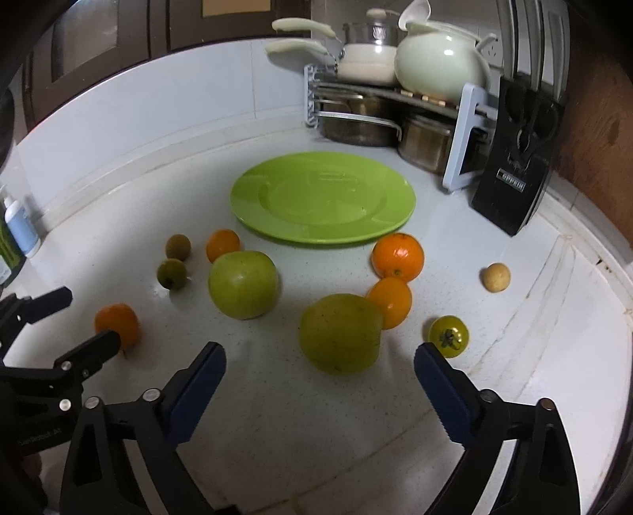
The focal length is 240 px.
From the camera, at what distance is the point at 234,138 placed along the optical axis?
1.508ft

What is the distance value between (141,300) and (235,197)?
0.501 feet

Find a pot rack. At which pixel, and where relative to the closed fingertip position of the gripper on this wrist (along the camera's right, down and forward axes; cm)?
[467, 135], offset (18.7, -21.1, 10.5)

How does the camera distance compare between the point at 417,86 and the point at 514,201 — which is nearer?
the point at 514,201

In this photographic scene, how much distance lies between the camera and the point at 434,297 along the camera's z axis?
0.188 meters

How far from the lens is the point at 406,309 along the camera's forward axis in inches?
6.06

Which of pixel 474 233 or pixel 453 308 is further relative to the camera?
pixel 474 233

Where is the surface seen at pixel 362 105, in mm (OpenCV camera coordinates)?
(76, -303, 364)

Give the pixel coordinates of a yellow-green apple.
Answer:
(340,334)

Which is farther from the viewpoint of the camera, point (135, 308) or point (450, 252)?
point (450, 252)

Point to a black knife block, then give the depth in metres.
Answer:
[514,174], 0.215 metres

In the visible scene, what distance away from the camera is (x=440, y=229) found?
25.4cm

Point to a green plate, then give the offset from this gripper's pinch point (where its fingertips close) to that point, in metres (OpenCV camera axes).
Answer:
(323, 198), offset (0.002, -0.123, 0.150)

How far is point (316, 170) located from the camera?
13.07 inches

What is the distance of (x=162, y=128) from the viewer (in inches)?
14.24

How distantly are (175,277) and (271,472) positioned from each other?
162 mm

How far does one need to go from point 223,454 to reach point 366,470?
0.084m

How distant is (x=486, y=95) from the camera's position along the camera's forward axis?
19.8 centimetres

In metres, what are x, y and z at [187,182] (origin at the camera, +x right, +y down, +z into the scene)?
(-0.218, -0.147, 0.338)

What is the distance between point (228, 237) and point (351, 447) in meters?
0.183

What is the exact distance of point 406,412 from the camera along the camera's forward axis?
0.127m
